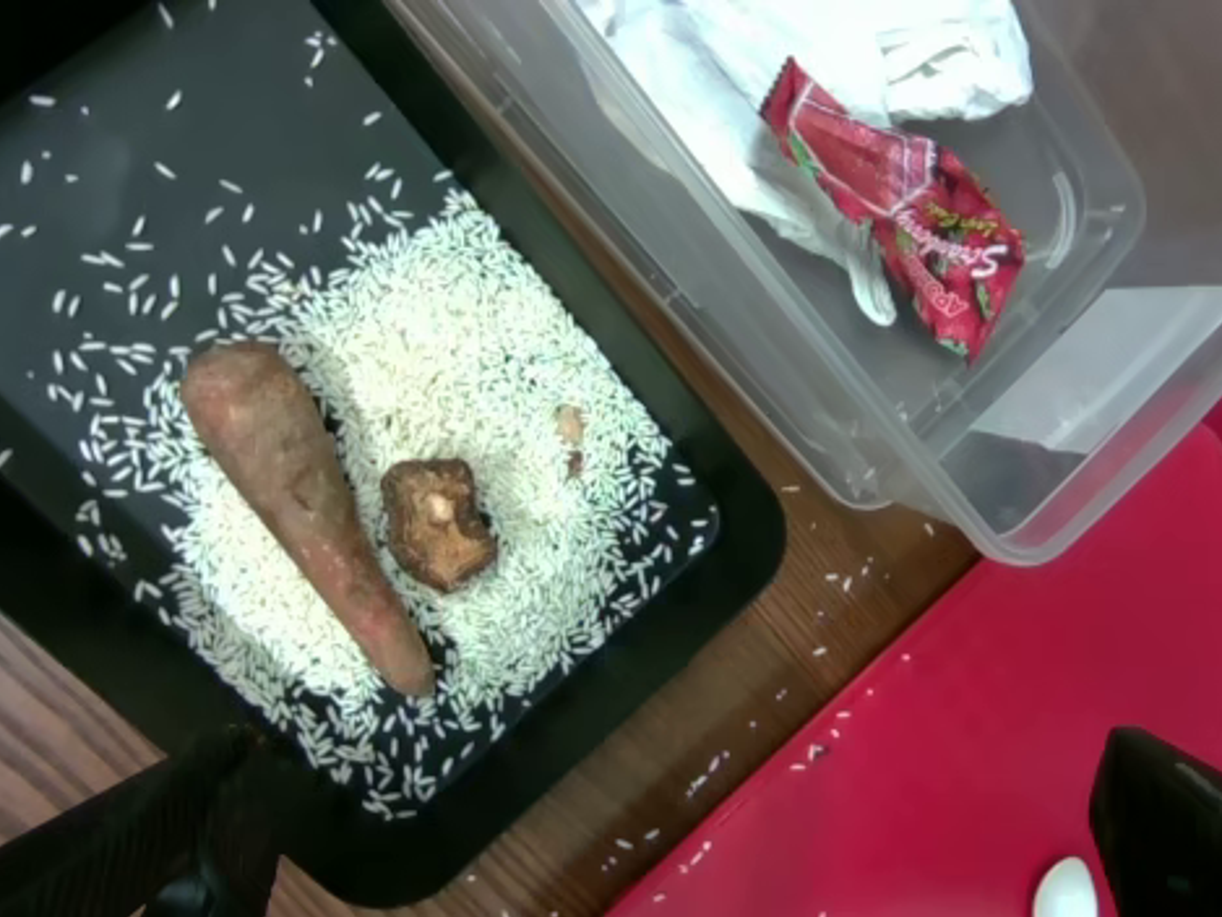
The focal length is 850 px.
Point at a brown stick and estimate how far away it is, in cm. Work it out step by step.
Position in the image: (303, 509)
Endpoints: (206, 350), (429, 652)
Apparent span = √((429 − 206)² + (652 − 350)²) = 375 px
Physical span ≈ 11.6 cm
Depth = focal length × physical span / apparent span = 850 × 11.6 / 375 = 26.3 cm
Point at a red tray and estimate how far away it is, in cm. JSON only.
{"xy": [1160, 678], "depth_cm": 39.0}
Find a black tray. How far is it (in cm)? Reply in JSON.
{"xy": [11, 157], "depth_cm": 24.5}
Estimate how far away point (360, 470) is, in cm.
28.0
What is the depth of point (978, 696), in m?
0.361
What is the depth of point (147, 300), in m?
0.258
